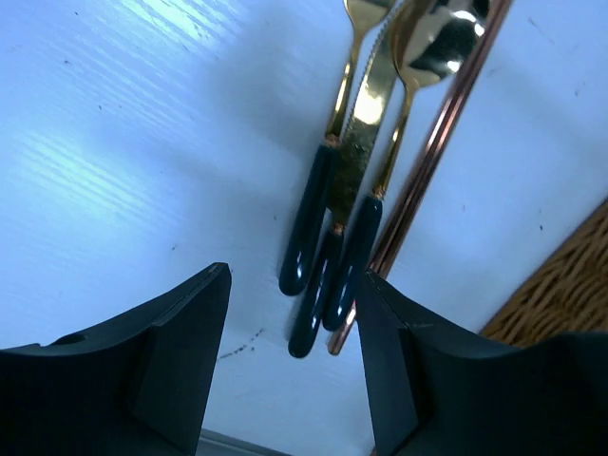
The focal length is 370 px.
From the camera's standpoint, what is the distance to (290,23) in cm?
15.5

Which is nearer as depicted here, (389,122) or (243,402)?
(389,122)

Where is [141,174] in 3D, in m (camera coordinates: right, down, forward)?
(-0.075, -0.026, 0.171)

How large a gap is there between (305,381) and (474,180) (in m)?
0.159

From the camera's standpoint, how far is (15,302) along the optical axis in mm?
187

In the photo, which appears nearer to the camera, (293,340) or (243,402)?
(293,340)

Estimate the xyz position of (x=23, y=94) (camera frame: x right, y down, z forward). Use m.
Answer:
(-0.114, -0.056, 0.150)

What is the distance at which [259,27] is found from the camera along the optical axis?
153mm

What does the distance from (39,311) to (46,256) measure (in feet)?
0.110

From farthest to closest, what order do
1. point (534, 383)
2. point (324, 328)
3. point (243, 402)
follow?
point (243, 402) > point (324, 328) > point (534, 383)

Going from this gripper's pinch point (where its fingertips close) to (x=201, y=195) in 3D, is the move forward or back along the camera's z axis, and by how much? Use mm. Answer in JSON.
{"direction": "forward", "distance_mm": 30}

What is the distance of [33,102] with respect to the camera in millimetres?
152

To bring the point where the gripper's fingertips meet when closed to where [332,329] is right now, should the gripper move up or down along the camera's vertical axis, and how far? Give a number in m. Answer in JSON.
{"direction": "down", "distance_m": 0.039}

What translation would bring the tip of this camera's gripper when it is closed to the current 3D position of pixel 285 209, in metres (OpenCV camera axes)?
(-0.003, -0.028, 0.039)

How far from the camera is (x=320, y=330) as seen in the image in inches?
8.83

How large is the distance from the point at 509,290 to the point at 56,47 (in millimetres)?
268

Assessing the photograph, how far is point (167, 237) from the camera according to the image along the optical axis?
18.5cm

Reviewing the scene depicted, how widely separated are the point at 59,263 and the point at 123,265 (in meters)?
0.030

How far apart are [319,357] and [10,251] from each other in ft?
0.573

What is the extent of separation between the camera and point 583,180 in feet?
0.685

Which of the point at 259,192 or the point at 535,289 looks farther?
the point at 535,289

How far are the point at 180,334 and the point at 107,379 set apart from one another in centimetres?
3.5

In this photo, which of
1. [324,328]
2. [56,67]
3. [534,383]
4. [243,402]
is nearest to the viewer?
[534,383]

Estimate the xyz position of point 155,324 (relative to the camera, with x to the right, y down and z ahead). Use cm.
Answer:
(-3.4, 2.1, 8.5)

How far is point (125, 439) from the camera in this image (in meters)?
0.071

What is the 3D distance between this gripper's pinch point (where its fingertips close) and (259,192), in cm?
5.1

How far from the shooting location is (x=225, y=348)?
0.219 metres
